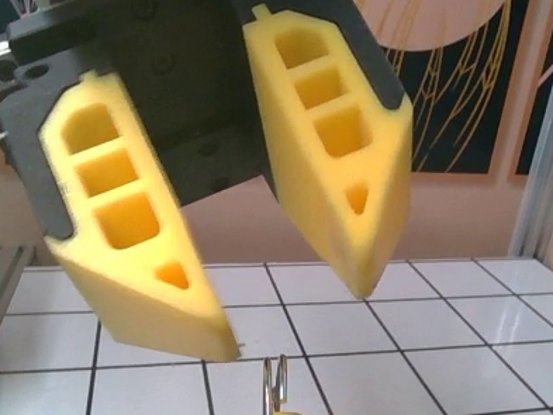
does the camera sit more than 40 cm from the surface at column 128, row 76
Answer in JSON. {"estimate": false}
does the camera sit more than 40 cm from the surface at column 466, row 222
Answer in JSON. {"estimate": true}
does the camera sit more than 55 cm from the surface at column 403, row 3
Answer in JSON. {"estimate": true}
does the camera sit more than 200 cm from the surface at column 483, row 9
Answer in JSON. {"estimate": false}
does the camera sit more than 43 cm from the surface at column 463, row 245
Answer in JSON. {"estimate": true}
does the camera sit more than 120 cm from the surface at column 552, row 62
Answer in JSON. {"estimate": false}
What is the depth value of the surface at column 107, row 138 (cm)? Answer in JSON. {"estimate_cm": 12.6}
